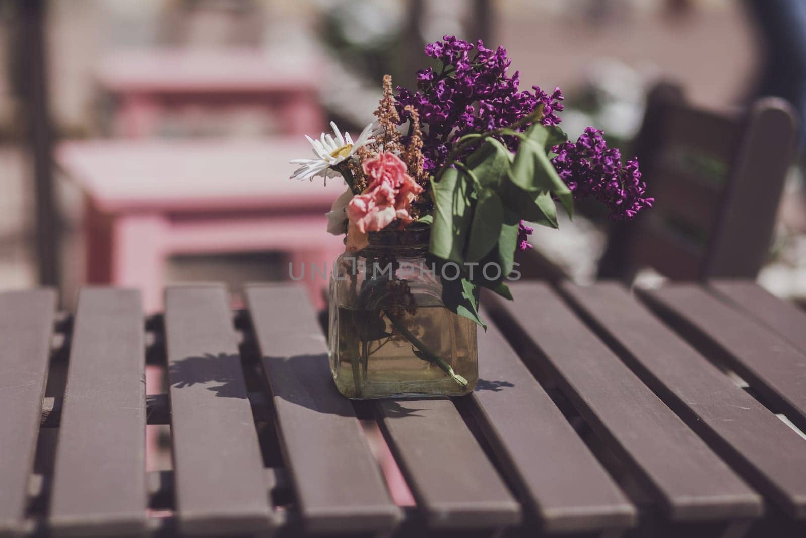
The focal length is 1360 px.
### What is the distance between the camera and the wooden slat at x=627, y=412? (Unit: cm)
Approx. 85.0 centimeters.

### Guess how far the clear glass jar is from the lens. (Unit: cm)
Approx. 81.7 centimeters.

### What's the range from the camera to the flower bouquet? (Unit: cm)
Approx. 77.7 centimeters.

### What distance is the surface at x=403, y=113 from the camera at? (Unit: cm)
Approx. 80.0 centimeters.

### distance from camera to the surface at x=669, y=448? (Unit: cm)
Approx. 80.5 centimeters.

